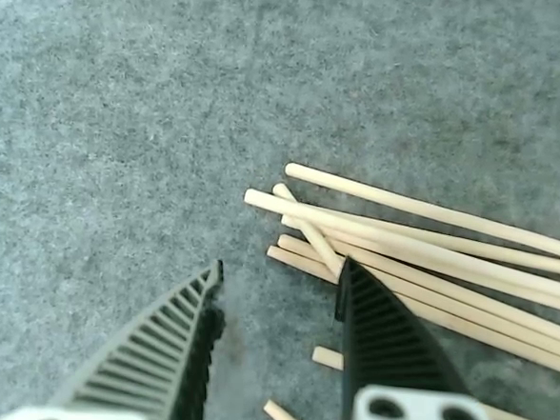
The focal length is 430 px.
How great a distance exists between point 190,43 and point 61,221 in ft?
0.27

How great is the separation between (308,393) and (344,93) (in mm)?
110

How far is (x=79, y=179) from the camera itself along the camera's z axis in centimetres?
15.7

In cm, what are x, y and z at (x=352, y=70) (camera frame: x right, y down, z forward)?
(2.7, -5.2, 16.4)

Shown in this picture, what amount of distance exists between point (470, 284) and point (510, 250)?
0.70 inches

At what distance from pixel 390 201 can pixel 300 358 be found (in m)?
0.07

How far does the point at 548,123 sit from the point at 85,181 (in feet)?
0.57

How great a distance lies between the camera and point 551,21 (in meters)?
0.17

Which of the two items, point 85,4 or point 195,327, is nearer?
point 195,327

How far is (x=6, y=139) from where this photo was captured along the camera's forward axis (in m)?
0.16

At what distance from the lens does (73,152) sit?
15.9cm

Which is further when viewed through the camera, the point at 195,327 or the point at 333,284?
the point at 333,284

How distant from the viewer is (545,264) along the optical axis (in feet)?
0.50

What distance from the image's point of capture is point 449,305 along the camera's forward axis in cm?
14.9

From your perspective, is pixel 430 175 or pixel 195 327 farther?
pixel 430 175

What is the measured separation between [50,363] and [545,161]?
0.640 feet

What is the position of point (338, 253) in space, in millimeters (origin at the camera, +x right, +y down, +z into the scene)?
(21, 15, 153)

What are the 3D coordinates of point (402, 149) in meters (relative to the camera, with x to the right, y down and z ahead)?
(0.045, -0.023, 0.163)

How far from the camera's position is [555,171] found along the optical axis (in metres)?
0.17

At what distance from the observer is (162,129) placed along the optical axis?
0.16 meters

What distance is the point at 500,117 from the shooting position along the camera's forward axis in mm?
166
